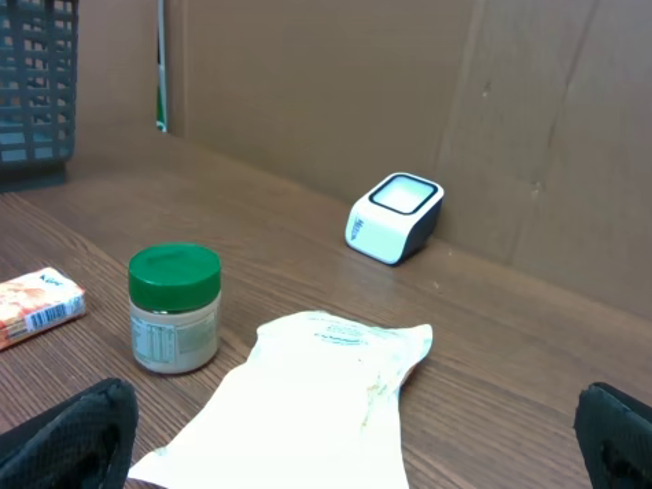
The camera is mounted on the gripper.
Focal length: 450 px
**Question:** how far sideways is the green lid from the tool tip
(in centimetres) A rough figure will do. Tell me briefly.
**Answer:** About 14 centimetres left, I think.

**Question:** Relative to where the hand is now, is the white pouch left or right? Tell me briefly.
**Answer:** Left, judging by the image.

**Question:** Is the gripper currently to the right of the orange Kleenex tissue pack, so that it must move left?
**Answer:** Yep.

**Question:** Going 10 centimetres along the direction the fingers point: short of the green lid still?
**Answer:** Yep.

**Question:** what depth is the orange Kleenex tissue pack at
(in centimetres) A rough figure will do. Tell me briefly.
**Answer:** Roughly 35 centimetres from the viewpoint.

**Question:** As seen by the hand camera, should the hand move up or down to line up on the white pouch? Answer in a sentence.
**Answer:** Head down to aim at the white pouch.

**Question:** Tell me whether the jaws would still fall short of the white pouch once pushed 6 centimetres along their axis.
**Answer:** Yep.

